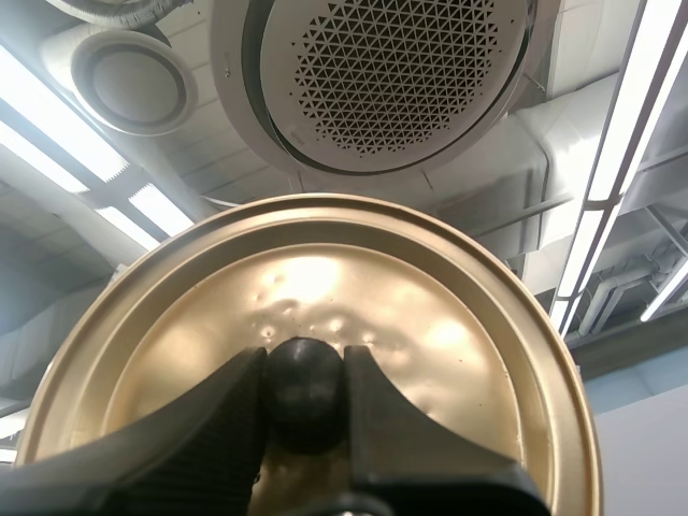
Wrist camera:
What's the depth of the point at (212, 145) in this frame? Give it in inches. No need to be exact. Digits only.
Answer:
77
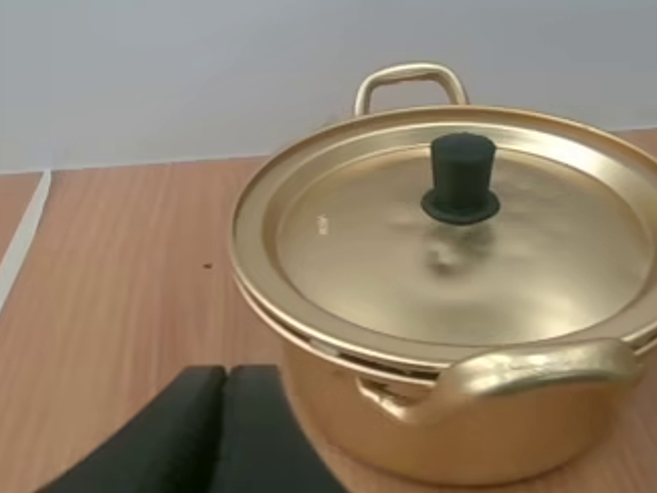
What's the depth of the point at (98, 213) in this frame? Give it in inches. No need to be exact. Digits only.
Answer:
18
